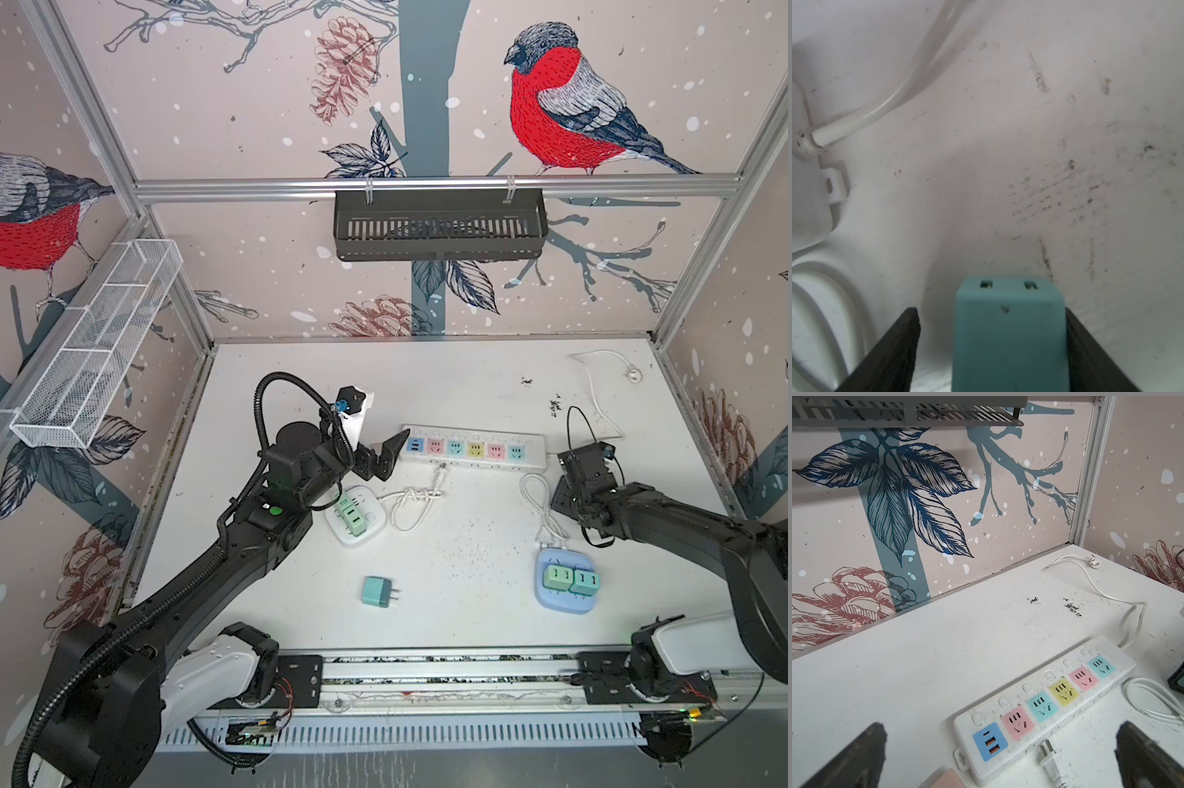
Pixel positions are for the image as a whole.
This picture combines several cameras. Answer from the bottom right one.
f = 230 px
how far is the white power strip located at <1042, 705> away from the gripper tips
Estimated at 25.9 cm.

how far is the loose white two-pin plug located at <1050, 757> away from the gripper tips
Estimated at 23.9 cm.

